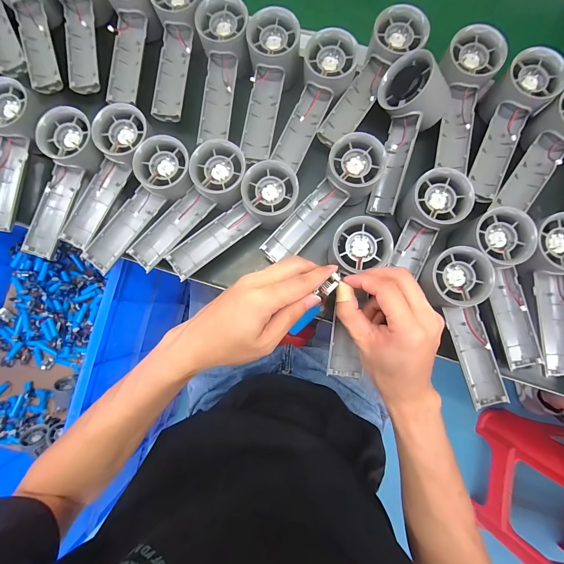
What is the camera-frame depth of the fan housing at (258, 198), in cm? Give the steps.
Edges: (289, 166), (181, 281)
Actual size across the view ≈ 16.9 cm
Size in the image = √((289 − 181)² + (281 − 166)²) = 158 px
Focal length ≈ 290 px
Distance = focal length × actual size ÷ size in the image = 290 × 16.9 ÷ 158 = 31.0 cm
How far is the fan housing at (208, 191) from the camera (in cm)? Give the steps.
Edges: (232, 143), (147, 271)
Actual size across the view ≈ 16.5 cm
Size in the image = √((232 − 147)² + (271 − 143)²) = 154 px
Distance = focal length × actual size ÷ size in the image = 290 × 16.5 ÷ 154 = 31.1 cm
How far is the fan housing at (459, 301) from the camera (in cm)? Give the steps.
Edges: (440, 251), (507, 403)
Actual size across the view ≈ 16.1 cm
Size in the image = √((507 − 440)² + (403 − 251)²) = 166 px
Distance = focal length × actual size ÷ size in the image = 290 × 16.1 ÷ 166 = 28.1 cm
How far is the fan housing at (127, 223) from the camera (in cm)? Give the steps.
Edges: (187, 151), (83, 256)
Actual size across the view ≈ 15.9 cm
Size in the image = √((187 − 83)² + (256 − 151)²) = 148 px
Distance = focal length × actual size ÷ size in the image = 290 × 15.9 ÷ 148 = 31.2 cm
